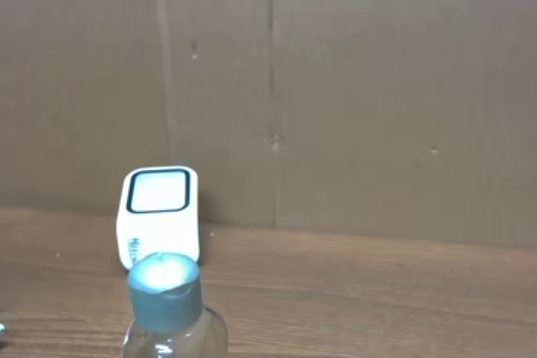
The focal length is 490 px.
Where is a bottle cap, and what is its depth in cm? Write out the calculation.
Position in the image: (164, 273)
Edges: (162, 254), (169, 332)
Size in the image = sqrt((169 - 162)^2 + (332 - 254)^2) = 78 px
Real size ≈ 3.4 cm
Distance from the camera = focal length * real size / size in the image = 490 * 3.4 / 78 = 21.4 cm
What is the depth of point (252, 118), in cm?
60.6
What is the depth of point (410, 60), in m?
0.527
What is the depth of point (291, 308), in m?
0.479
